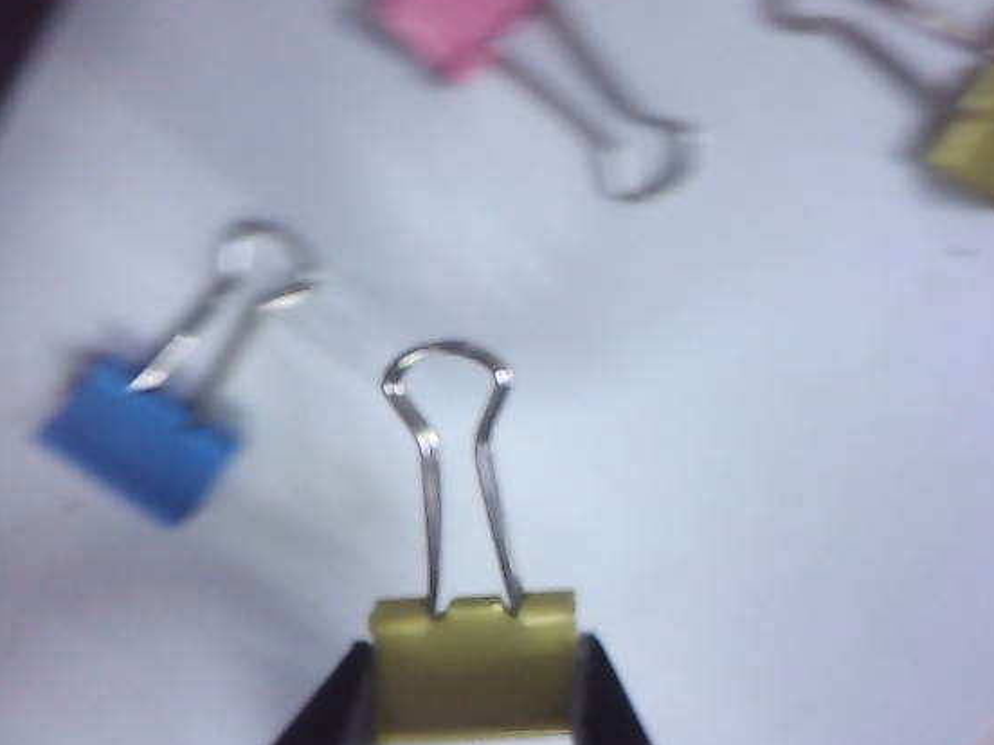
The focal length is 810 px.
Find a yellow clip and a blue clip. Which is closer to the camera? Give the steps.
Yellow clip: at (474, 672), depth ≈ 9.8 cm
Blue clip: at (141, 438), depth ≈ 12.6 cm
Comparison: 9.8 < 12.6
Answer: yellow clip
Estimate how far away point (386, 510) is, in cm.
13.6
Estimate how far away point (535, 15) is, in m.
0.116
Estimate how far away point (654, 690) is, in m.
0.145
